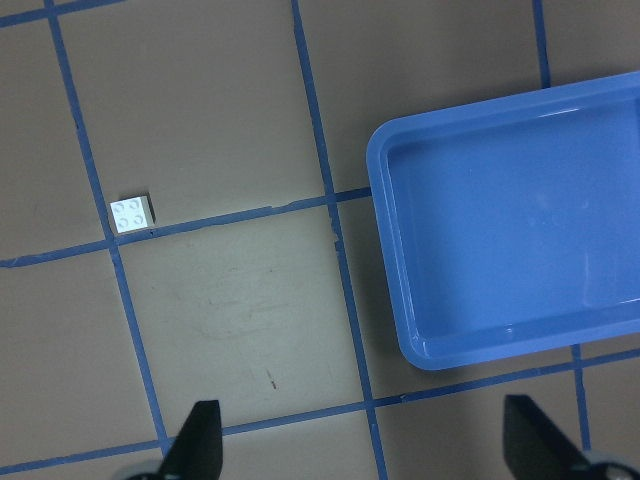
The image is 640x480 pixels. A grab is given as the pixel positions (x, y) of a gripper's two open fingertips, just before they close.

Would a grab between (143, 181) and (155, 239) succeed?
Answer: Yes

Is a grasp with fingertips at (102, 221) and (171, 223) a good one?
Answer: Yes

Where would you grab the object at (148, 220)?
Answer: [[110, 218], [160, 208]]

